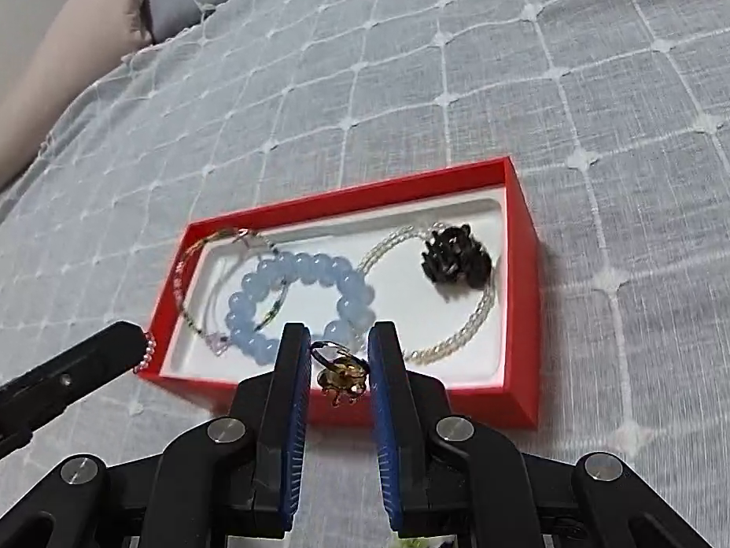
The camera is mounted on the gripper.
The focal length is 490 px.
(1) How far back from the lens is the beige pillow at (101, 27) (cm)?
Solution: Approximately 75.0 centimetres.
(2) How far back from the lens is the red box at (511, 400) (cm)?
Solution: Approximately 13.4 centimetres.
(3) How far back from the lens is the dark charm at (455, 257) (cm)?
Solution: Approximately 17.4 centimetres.
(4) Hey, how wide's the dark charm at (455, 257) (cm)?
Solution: I'd say 2.5 centimetres.
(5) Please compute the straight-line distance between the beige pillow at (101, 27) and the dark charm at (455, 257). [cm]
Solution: It comes to 82.5 centimetres.
